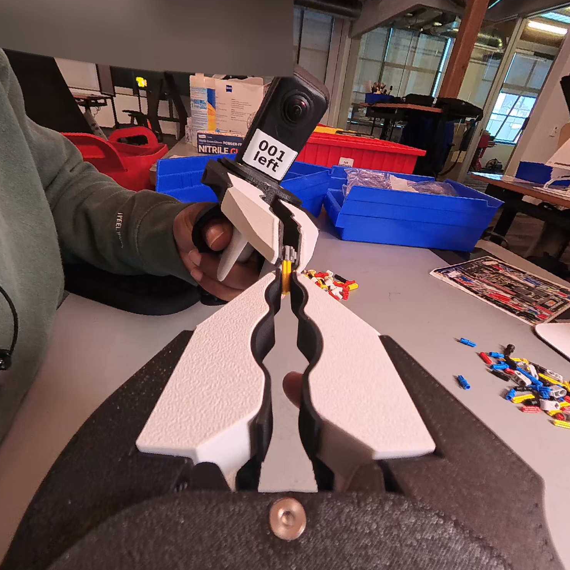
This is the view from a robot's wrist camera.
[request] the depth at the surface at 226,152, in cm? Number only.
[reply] 106
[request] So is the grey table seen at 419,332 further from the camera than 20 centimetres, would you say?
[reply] Yes
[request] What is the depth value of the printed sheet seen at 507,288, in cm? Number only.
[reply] 48
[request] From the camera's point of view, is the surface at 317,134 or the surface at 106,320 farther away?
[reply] surface at 317,134
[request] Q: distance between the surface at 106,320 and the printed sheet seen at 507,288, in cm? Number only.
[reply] 56
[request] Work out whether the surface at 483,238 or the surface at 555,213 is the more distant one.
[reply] surface at 555,213
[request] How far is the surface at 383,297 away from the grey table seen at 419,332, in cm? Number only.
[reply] 8
